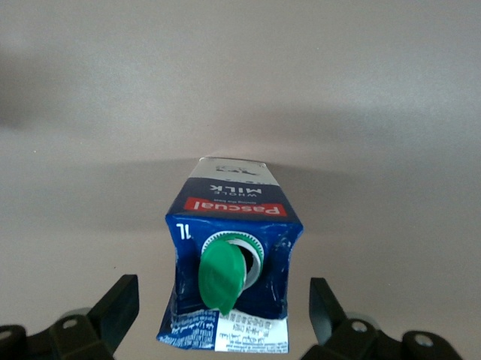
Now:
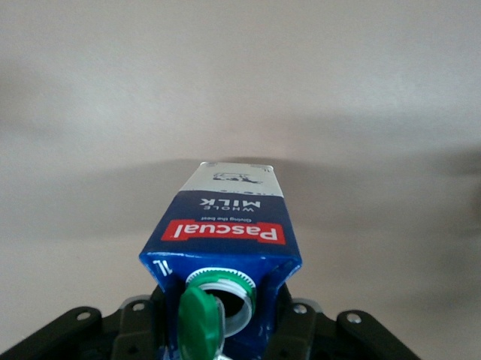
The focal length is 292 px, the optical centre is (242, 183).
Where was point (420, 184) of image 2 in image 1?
out of view
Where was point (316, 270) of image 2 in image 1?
[369, 289]
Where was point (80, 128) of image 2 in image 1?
[128, 128]
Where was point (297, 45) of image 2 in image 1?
[376, 47]
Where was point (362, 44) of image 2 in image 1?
[446, 49]
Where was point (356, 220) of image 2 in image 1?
[417, 238]
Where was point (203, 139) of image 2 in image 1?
[263, 146]
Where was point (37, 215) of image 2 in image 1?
[74, 221]
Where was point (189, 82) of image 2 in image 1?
[253, 83]
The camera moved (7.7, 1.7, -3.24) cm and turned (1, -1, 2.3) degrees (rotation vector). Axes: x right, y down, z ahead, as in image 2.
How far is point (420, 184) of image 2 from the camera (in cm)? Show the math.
In image 1: out of view, so can't triangulate
Depth by eye ~ 38.6 cm
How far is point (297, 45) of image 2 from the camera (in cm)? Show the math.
In image 1: (376, 47)
Lens distortion: small
Corrected for the turn = (376, 47) rotated by (-1, 1, -2.3) degrees = (376, 47)
Disparity in x = 376 - 297 = 79 px
Pixels from centre = 376 - 242 = 134 px
Depth = (focal length * move right - pixels from centre * move ahead) / disparity = (292 * 7.7 - 134 * (-3.24)) / 79 = (2248.4 - (-434.16)) / 79 = 2682.56 / 79 = 34.0 cm
